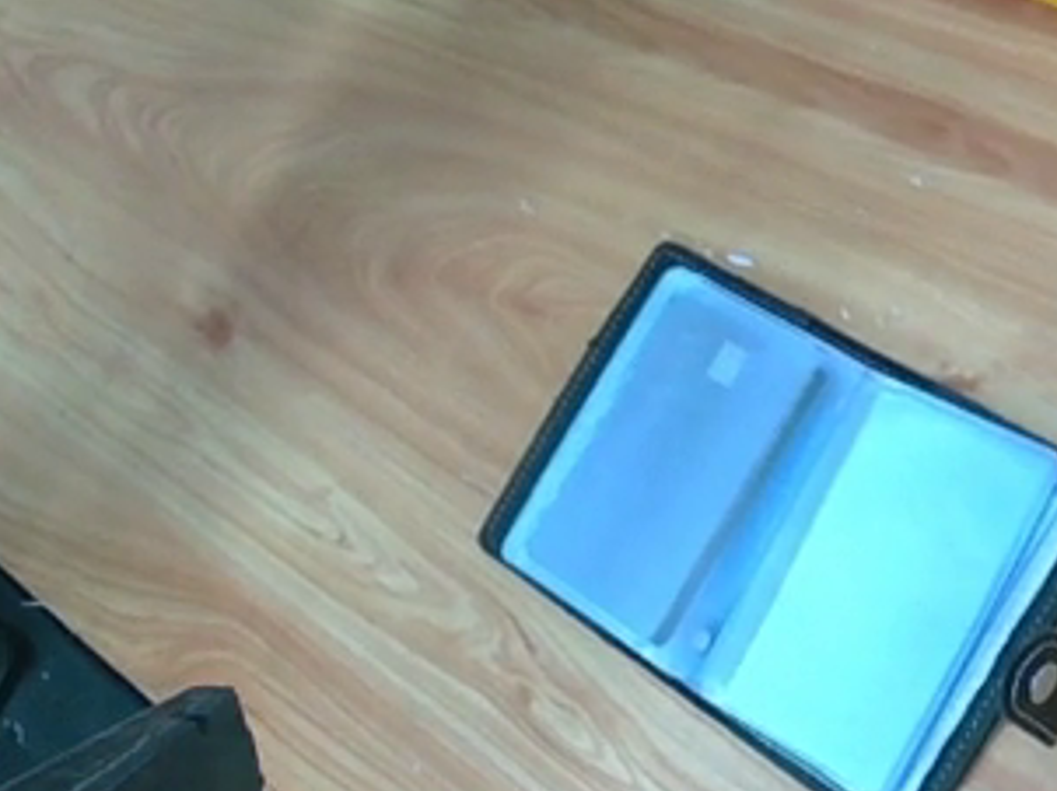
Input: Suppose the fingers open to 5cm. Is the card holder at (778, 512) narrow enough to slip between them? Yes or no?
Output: no
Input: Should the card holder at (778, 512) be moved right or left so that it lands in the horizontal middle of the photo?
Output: left
